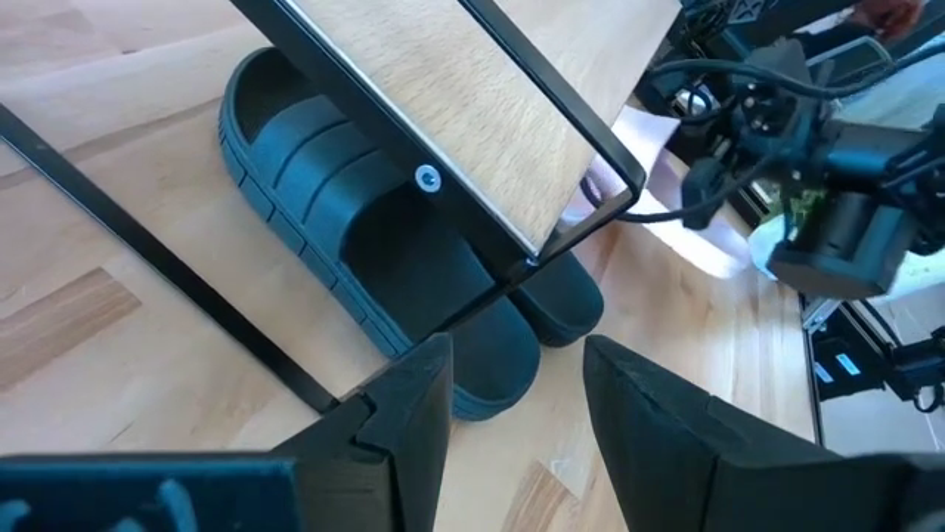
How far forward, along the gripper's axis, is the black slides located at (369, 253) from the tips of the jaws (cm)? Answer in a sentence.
Projected onto the approach axis, the distance from the fingertips to the black slides located at (369, 253) comes to 13.6 cm.
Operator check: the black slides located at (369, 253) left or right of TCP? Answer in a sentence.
Aligning the TCP with the black slides located at (369, 253) requires a shift to the left.
